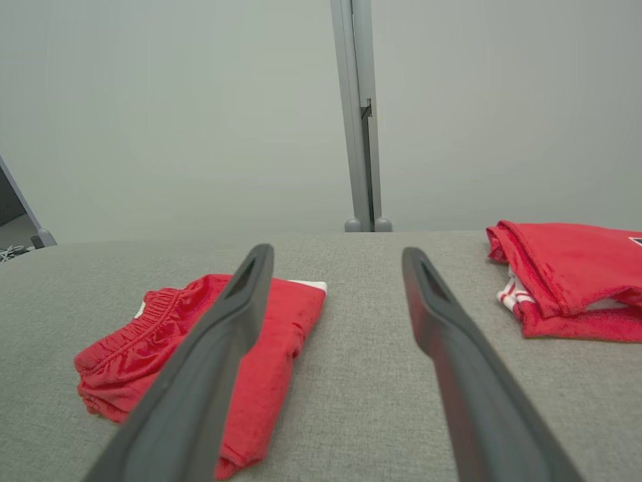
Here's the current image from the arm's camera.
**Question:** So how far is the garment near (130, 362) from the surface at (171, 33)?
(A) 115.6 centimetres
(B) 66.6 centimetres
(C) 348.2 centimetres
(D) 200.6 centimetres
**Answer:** B

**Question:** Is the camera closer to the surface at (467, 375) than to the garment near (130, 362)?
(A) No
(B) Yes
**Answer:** B

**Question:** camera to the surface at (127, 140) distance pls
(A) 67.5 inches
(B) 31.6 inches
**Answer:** B

